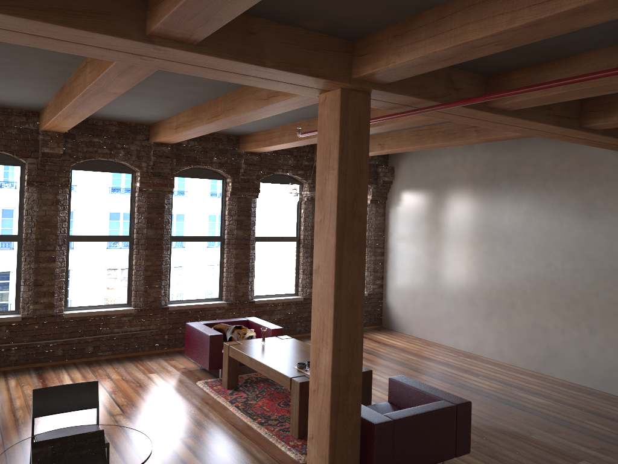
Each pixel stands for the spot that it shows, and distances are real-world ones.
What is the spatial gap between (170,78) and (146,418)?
343 centimetres

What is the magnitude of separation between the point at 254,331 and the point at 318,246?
3.88 metres

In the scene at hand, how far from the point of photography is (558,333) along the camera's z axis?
739cm

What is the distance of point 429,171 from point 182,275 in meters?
4.61

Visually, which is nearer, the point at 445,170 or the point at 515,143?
the point at 515,143

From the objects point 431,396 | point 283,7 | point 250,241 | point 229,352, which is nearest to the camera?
point 283,7

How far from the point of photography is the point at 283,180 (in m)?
9.39

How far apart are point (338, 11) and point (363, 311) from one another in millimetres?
2150

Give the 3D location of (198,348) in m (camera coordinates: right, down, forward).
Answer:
(-1.45, 1.84, 6.99)

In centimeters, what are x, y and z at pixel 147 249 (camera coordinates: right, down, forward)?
(-240, 62, 793)

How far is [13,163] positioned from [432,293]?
683cm

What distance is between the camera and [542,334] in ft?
24.9

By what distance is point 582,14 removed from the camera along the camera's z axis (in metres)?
2.52

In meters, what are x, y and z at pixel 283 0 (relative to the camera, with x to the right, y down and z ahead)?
(-0.15, -1.21, 3.13)

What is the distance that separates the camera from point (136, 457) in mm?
2641

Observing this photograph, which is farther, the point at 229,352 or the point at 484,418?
the point at 229,352

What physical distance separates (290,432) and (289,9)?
3883 mm

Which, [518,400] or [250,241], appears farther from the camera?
[250,241]

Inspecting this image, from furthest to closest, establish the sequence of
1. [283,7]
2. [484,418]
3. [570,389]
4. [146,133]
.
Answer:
[146,133] > [570,389] > [484,418] > [283,7]

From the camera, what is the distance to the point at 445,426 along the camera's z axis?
4.39 meters

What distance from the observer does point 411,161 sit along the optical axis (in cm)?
993

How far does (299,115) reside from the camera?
676cm

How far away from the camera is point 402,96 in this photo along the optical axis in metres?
4.14
